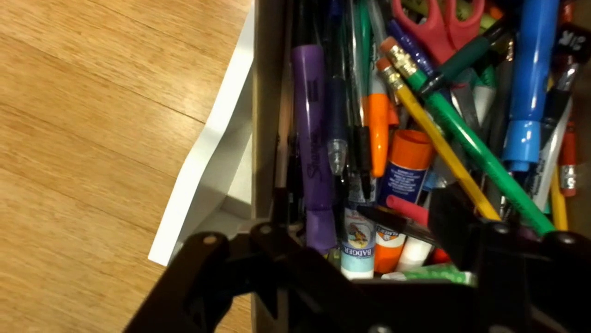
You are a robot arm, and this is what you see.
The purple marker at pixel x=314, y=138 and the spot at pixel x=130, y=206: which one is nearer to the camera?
The purple marker at pixel x=314, y=138.
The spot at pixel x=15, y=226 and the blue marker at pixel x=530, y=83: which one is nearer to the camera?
The blue marker at pixel x=530, y=83.
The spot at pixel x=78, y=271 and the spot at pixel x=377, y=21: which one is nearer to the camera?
The spot at pixel x=377, y=21.
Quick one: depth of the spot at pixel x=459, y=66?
193 mm.
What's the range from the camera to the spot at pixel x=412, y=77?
192 mm.
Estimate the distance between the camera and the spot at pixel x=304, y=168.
192 mm.
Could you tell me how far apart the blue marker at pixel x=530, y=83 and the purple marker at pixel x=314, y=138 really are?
124 mm.
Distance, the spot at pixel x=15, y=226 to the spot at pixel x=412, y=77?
932 mm.
